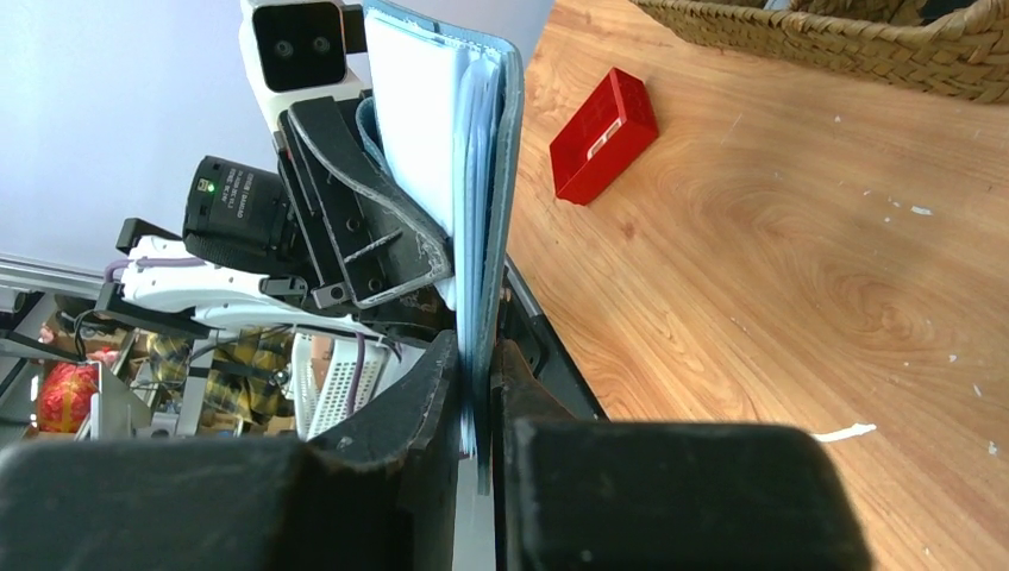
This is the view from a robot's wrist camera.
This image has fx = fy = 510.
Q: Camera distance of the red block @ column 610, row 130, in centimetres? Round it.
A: approx. 41 centimetres
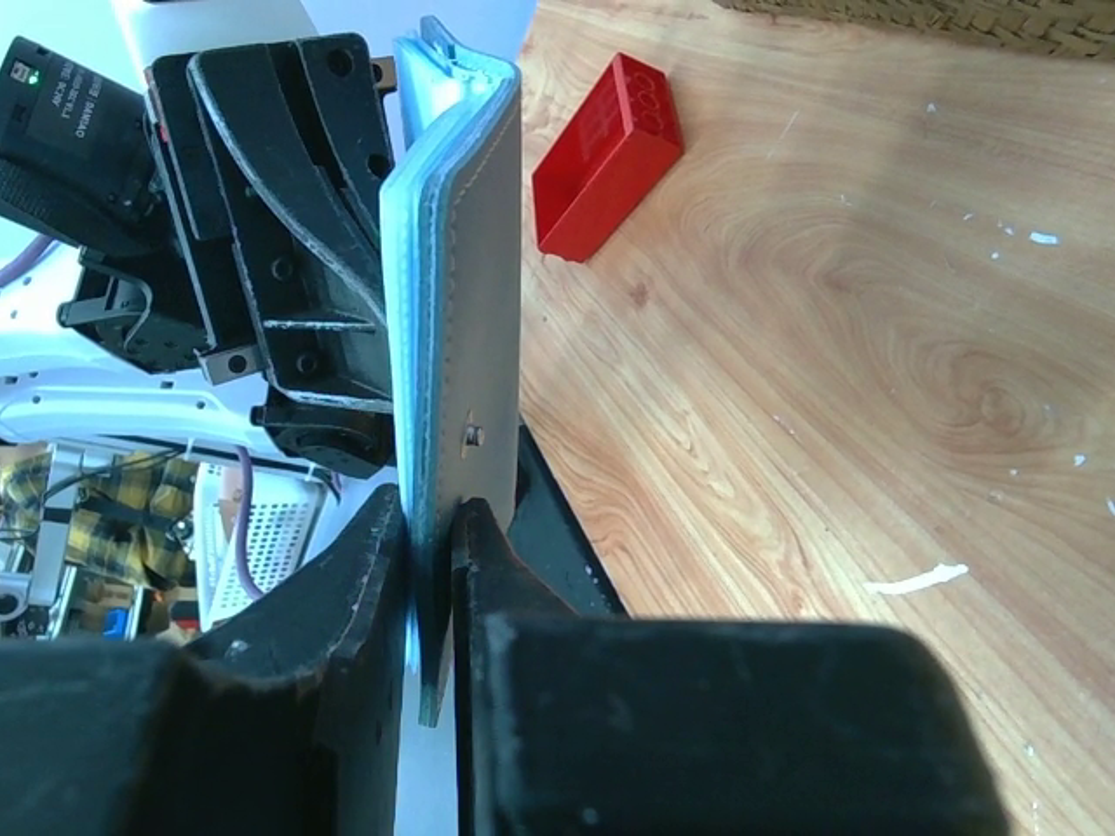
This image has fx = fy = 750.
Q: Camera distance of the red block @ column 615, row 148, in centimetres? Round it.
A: approx. 38 centimetres
